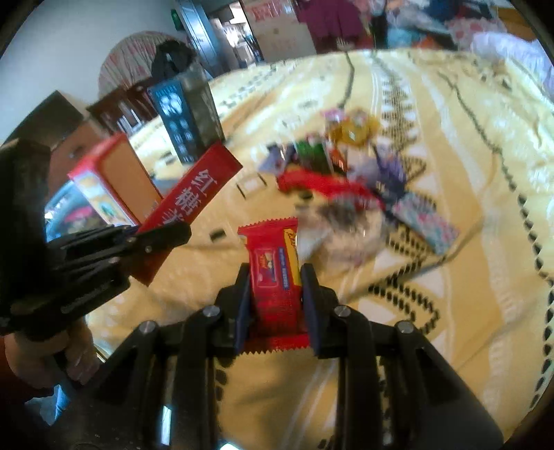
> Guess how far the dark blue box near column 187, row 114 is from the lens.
It's 33.1cm away.
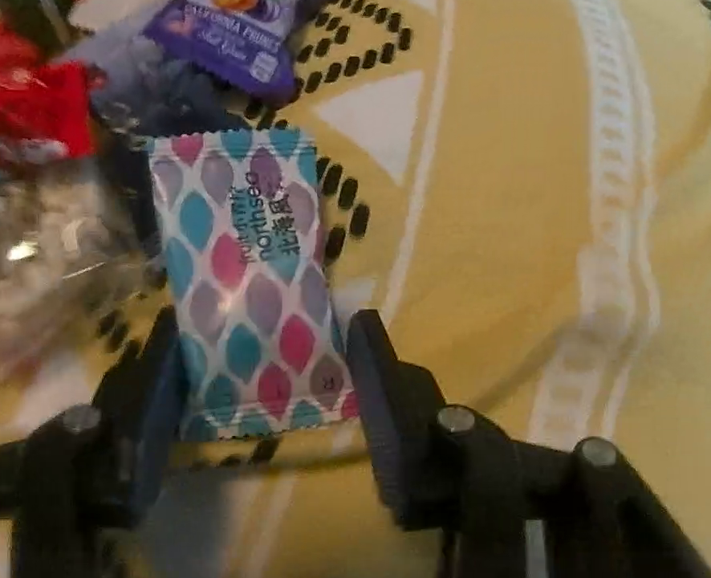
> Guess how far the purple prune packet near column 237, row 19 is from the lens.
It's 13.2cm away.
